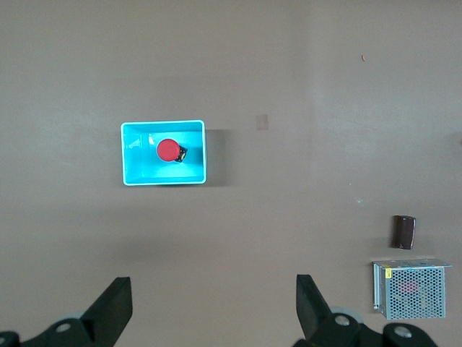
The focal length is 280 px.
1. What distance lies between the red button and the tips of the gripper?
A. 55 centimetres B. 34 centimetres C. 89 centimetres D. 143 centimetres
B. 34 centimetres
